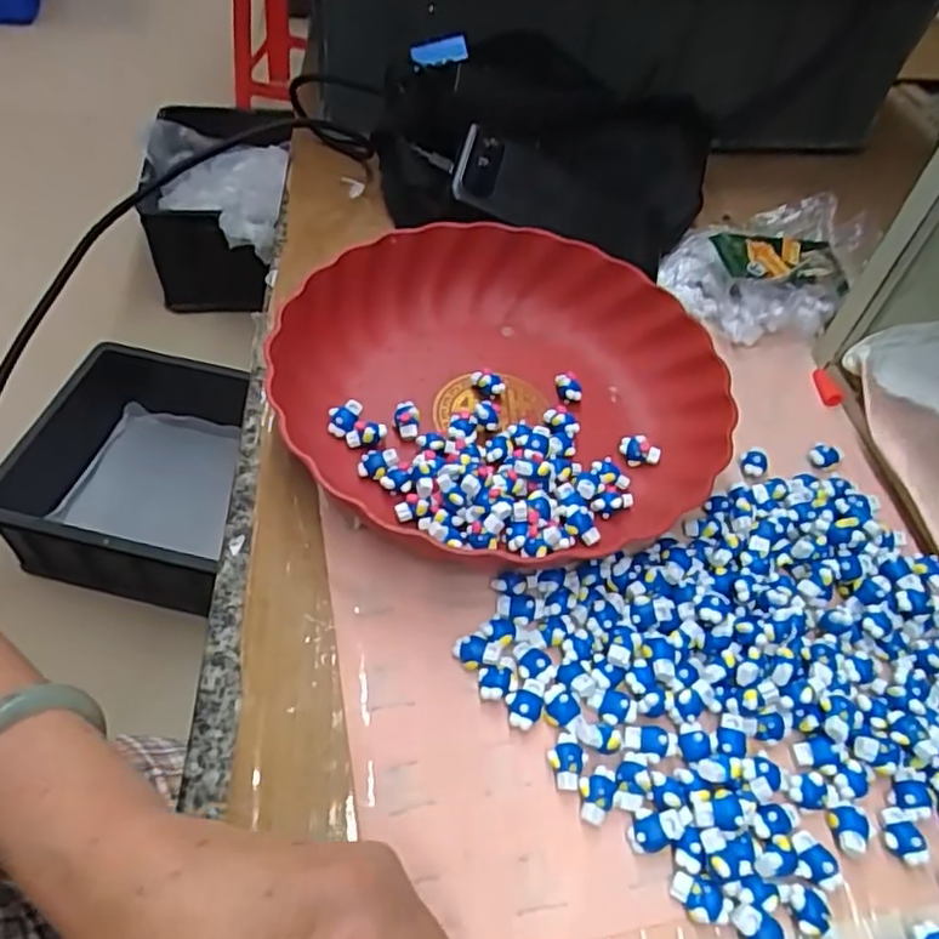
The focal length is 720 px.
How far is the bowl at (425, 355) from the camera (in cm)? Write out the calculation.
Edge pixels: (267, 397), (734, 397)
Actual size ≈ 26.3 cm
Size in pixels = 734 - 267 = 467 px
Depth = focal length · actual size / size in pixels = 720 · 26.3 / 467 = 40.5 cm
